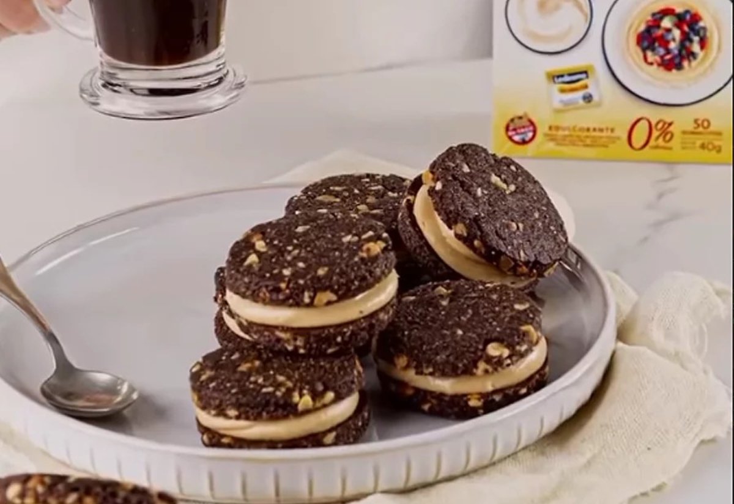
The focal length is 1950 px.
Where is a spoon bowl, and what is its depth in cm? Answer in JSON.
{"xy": [88, 393], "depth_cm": 67.0}
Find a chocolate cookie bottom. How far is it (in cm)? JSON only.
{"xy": [309, 334], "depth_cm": 64.0}
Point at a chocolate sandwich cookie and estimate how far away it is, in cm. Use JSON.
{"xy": [278, 398], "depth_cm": 62.2}
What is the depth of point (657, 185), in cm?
88.7
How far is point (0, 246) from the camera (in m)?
0.848
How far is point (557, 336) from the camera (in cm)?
71.3
